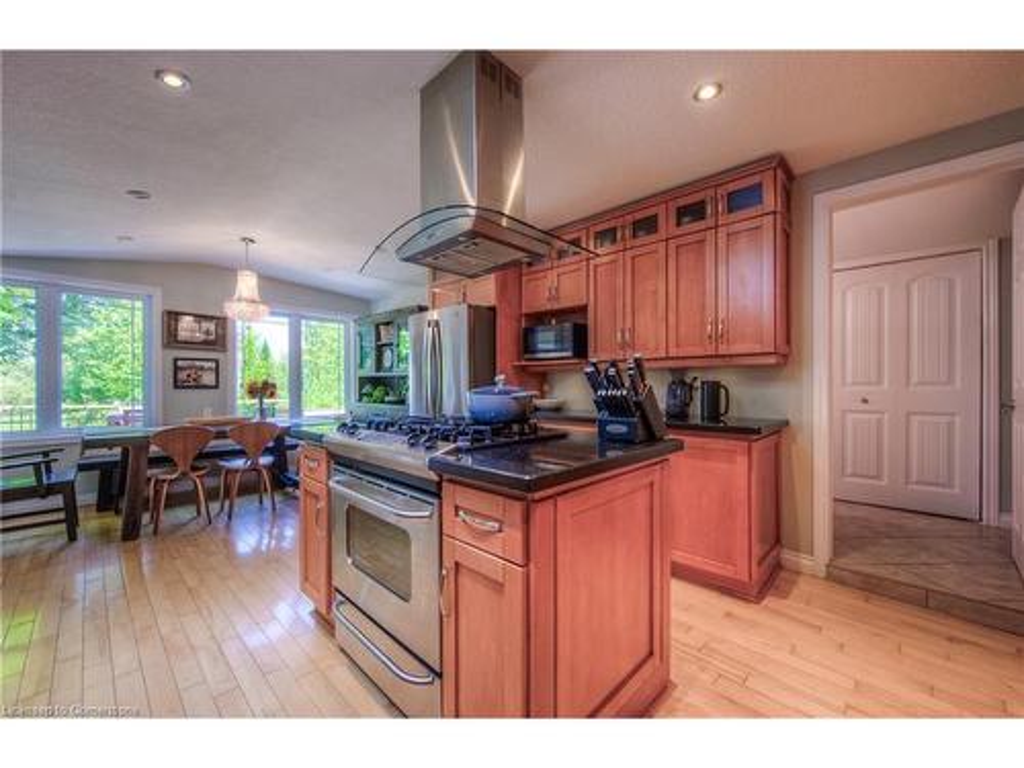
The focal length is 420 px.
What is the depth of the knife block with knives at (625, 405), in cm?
148.1
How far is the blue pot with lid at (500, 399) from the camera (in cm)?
162.2
